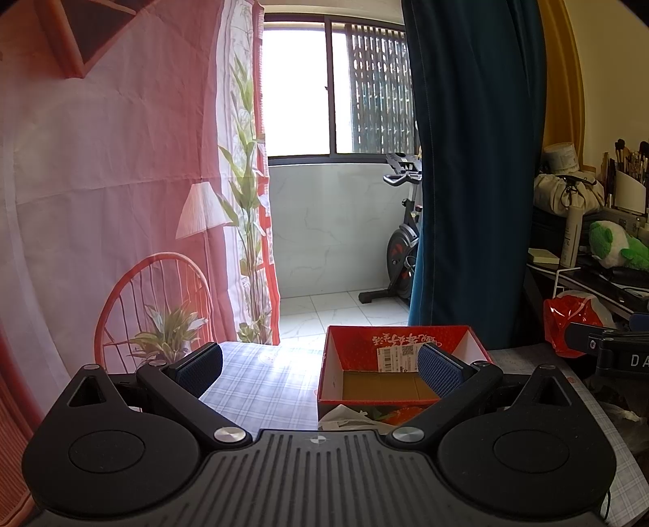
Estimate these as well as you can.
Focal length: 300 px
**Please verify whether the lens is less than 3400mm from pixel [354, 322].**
yes

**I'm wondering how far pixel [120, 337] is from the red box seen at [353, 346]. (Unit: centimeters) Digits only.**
46.2

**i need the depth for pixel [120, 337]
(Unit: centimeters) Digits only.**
44.3

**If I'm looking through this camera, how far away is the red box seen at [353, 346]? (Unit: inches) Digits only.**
24.8

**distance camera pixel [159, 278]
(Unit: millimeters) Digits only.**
556

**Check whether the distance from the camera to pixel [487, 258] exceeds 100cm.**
no

